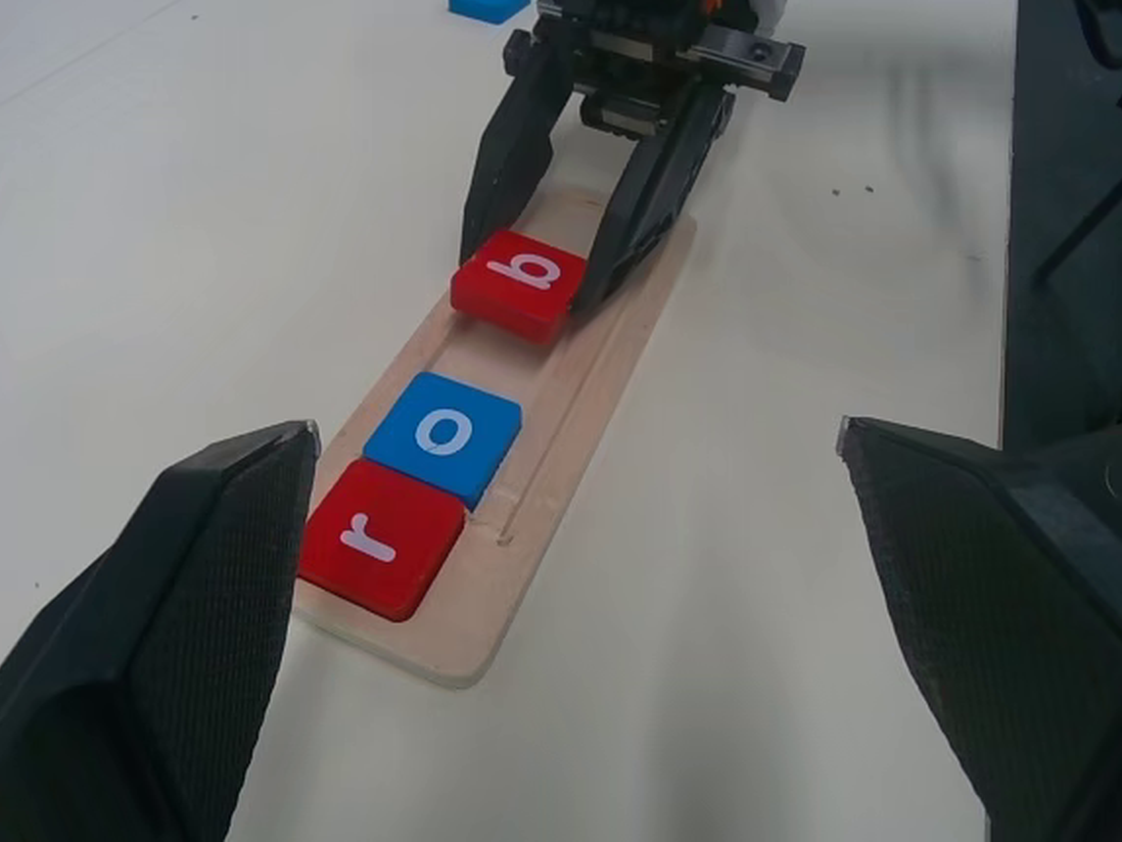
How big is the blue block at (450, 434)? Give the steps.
Actual size ≈ 3.2 cm
Edges: (392, 407), (502, 459)
Size in the image = √((502 − 392)² + (459 − 407)²) = 122 px
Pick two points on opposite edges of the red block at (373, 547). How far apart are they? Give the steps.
Actual size ≈ 3.0 cm
Edges: (348, 598), (407, 479)
Size in the image = √((407 − 348)² + (598 − 479)²) = 133 px
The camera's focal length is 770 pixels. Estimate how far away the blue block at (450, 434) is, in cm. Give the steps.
Distance = focal length × actual size / size in the image = 770 × 3.2 / 122 = 20.2 cm
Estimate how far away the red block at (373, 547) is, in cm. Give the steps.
Distance = focal length × actual size / size in the image = 770 × 3.0 / 133 = 17.4 cm
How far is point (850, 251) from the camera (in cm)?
25.0
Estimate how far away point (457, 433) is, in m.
0.19
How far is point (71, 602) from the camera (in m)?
0.06
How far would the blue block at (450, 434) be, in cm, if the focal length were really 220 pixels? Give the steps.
Distance = focal length × actual size / size in the image = 220 × 3.2 / 122 = 5.8 cm
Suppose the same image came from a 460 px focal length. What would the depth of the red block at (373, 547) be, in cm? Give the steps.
Distance = focal length × actual size / size in the image = 460 × 3.0 / 133 = 10.4 cm
